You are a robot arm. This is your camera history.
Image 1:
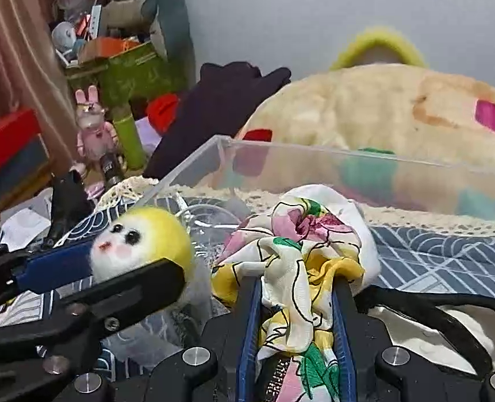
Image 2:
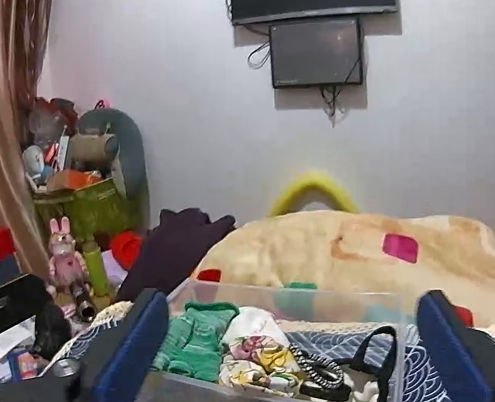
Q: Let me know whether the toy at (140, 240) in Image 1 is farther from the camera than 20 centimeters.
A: No
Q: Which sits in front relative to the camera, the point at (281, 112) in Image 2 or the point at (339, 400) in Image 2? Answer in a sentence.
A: Of the point at (281, 112) in Image 2 and the point at (339, 400) in Image 2, the lower depth value goes to the point at (339, 400) in Image 2.
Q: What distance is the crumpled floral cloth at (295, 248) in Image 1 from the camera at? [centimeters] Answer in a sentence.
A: From the lens, the crumpled floral cloth at (295, 248) in Image 1 is about 11.7 centimeters away.
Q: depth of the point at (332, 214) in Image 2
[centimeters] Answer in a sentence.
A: The point at (332, 214) in Image 2 appears at a camera distance of 90.2 centimeters.
